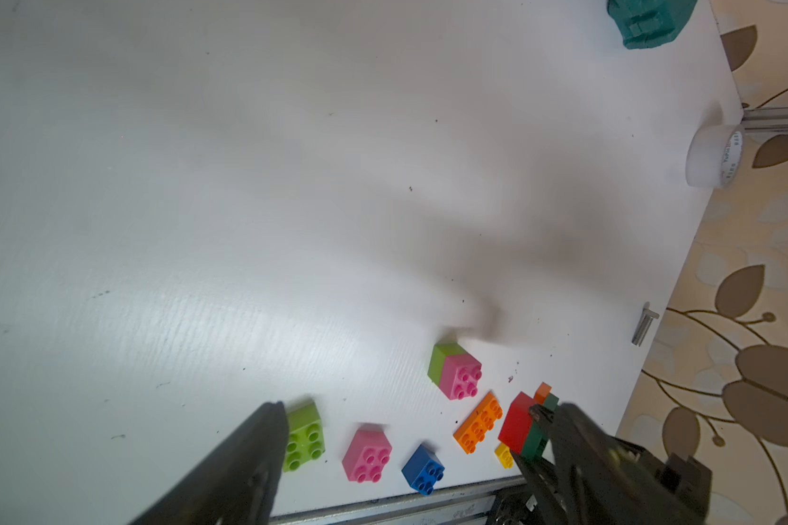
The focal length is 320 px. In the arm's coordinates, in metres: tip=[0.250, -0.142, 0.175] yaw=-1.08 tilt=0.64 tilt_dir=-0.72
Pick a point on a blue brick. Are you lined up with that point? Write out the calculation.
Blue brick: at (422, 470)
Going straight down, the gripper lands at: (288, 267)
Offset right in the picture ≈ 0.102 m
Offset up in the picture ≈ -0.219 m
Picture right, in the arm's axes = (cos(yaw), sin(yaw)) = (cos(-1.08), sin(-1.08)) = (0.471, -0.882)
Picture up, in the arm's axes = (-sin(yaw), cos(yaw)) = (0.882, 0.471)
Move = offset right × picture right + offset up × picture up = 0.102 × (0.471, -0.882) + (-0.219) × (0.882, 0.471) = (-0.145, -0.193) m
Target = tip + move = (0.250, -0.142) + (-0.145, -0.193) = (0.105, -0.335) m
Length of the move = √((-0.145)² + (-0.193)²) = 0.241 m
Lined up (within 0.02 m)? 0.241 ≥ 0.02, so no
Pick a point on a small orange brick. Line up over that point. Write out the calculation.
Small orange brick: at (479, 423)
Going straight down, the gripper lands at: (288, 267)
Offset right in the picture ≈ 0.186 m
Offset up in the picture ≈ -0.213 m
Picture right, in the arm's axes = (cos(yaw), sin(yaw)) = (cos(-1.08), sin(-1.08)) = (0.471, -0.882)
Picture up, in the arm's axes = (-sin(yaw), cos(yaw)) = (0.882, 0.471)
Move = offset right × picture right + offset up × picture up = 0.186 × (0.471, -0.882) + (-0.213) × (0.882, 0.471) = (-0.100, -0.264) m
Target = tip + move = (0.250, -0.142) + (-0.100, -0.264) = (0.150, -0.406) m
Length of the move = √((-0.100)² + (-0.264)²) = 0.282 m
Already lined up (within 0.02 m)? 0.282 ≥ 0.02, so no
